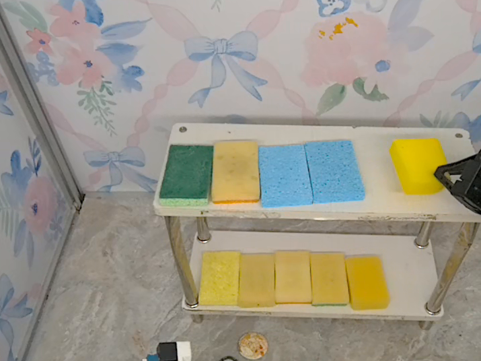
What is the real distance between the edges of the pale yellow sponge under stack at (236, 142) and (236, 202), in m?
0.111
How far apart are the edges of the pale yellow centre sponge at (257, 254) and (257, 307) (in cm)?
11.1
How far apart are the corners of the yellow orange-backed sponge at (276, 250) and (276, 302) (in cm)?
11.1
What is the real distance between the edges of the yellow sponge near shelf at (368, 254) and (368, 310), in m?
0.116
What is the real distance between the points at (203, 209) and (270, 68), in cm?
42.7
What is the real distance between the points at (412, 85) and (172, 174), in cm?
57.0
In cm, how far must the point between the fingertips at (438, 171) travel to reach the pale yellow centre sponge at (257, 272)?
41.7
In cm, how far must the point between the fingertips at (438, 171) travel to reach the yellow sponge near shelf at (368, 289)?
31.3
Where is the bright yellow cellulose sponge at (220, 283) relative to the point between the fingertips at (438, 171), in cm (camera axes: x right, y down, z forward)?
-34.6, 17.8, 25.5
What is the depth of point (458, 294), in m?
1.054
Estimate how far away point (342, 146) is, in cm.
79.5
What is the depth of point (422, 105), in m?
1.073
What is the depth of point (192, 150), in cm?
78.1
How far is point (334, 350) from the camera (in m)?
0.975
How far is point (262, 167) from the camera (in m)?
0.767
